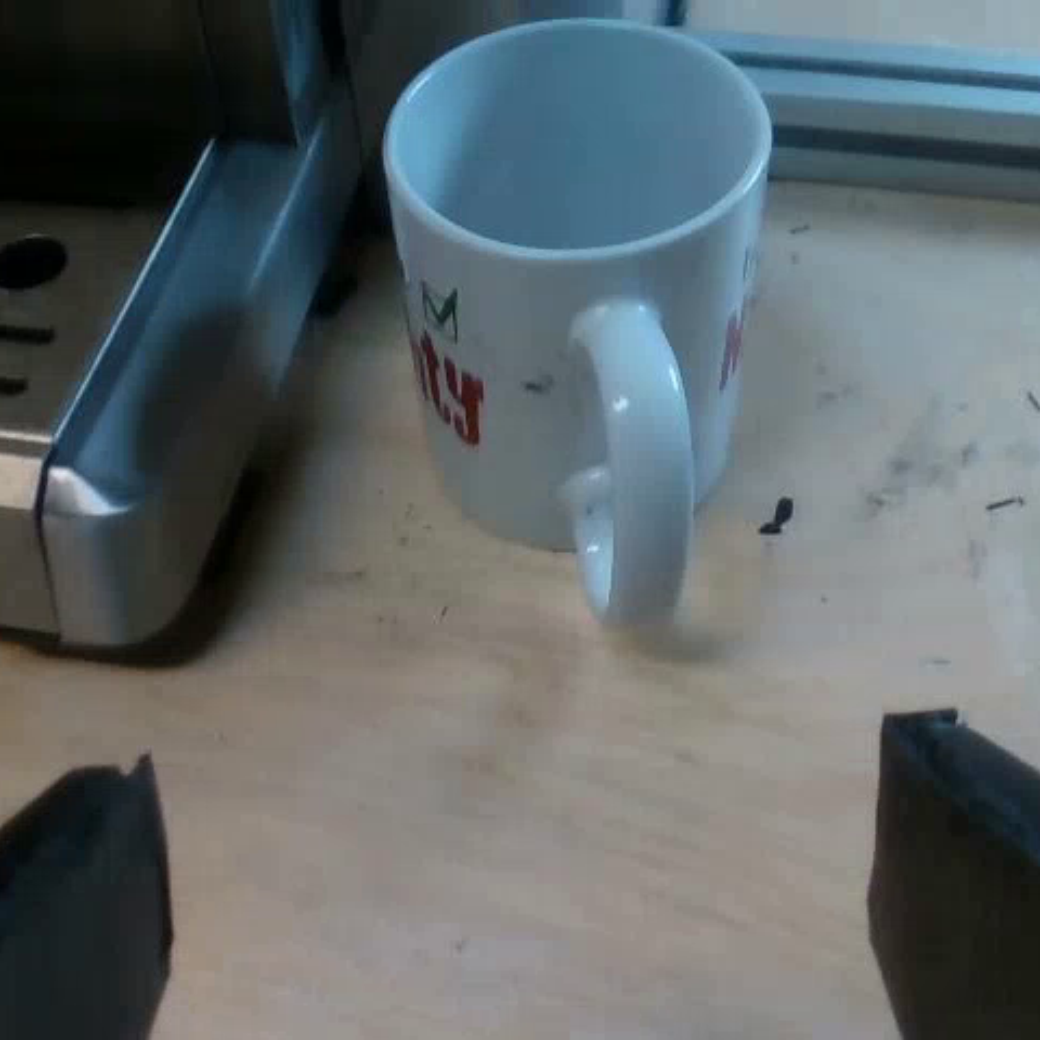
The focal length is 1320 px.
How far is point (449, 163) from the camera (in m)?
0.308
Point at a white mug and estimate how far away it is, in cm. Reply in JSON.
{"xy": [564, 304], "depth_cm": 26.5}
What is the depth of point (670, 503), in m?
0.256
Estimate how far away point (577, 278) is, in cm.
26.0
